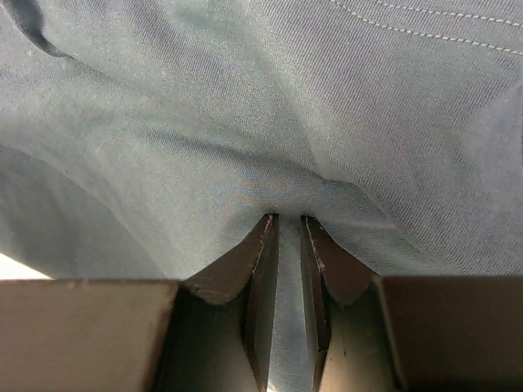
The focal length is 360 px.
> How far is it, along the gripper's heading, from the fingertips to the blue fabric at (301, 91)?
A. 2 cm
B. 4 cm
A. 2 cm
